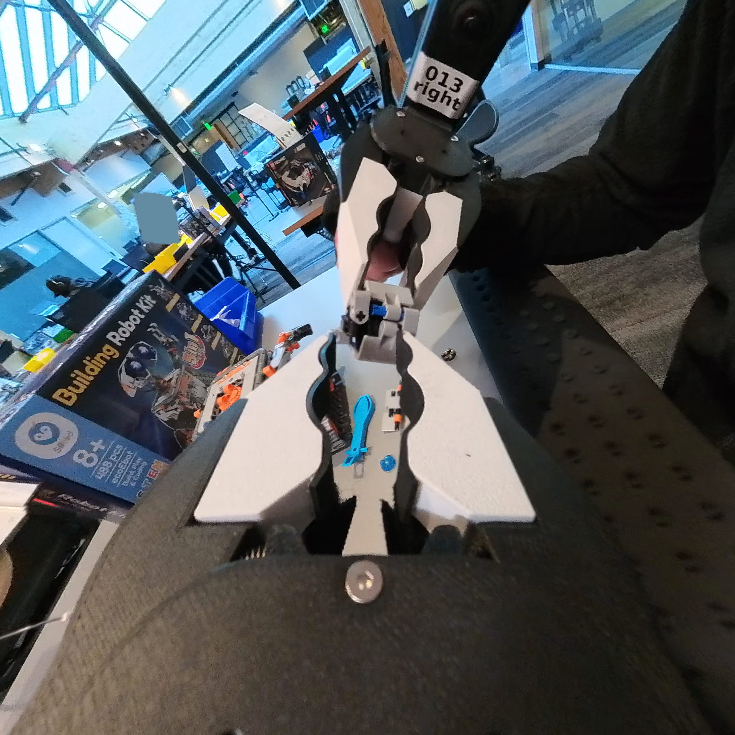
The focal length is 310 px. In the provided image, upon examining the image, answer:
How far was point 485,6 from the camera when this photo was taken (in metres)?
0.151

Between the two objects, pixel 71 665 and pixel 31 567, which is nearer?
pixel 71 665

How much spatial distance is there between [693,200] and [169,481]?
17.18 inches

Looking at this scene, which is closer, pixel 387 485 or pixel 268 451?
pixel 268 451

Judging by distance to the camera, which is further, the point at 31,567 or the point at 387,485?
the point at 31,567

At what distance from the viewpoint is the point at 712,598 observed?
0.148 m

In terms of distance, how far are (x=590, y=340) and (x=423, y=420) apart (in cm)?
24.9

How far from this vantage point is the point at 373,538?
0.271 m

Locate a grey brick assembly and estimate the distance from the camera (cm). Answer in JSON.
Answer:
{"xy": [374, 318], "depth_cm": 15.4}

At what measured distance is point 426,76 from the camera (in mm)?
190

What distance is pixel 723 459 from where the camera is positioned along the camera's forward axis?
0.176 metres

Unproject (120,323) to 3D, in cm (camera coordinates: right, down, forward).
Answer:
(-32.1, -5.8, 40.1)

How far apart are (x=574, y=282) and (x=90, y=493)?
1.596 m

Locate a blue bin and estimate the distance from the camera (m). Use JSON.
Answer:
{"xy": [231, 310], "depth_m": 0.757}

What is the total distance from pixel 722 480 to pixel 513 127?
3.369m

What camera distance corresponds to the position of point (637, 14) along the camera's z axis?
8.598 ft

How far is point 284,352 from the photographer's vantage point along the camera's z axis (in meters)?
0.349

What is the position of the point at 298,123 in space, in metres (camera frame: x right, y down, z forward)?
(-0.535, -1.898, 2.402)

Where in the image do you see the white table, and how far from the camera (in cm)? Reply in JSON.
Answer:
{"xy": [449, 318], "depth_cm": 39.8}

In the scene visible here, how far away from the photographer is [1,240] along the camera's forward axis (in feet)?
16.068

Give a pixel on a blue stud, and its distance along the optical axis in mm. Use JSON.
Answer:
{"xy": [387, 463], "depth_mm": 305}

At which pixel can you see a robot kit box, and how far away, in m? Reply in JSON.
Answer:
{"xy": [119, 381], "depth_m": 0.373}
